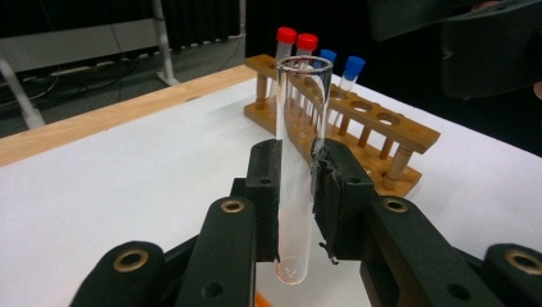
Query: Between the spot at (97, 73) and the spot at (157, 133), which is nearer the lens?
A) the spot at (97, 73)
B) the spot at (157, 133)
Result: B
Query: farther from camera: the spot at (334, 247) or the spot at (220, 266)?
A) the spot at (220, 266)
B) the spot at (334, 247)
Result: B
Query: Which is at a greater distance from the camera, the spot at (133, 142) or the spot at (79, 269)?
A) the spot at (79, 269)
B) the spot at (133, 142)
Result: B
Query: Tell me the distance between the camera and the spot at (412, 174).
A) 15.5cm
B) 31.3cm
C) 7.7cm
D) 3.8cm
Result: B
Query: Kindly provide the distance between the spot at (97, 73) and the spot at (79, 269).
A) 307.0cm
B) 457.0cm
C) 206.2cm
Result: C
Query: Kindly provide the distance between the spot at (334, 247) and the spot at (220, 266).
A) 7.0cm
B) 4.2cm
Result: B
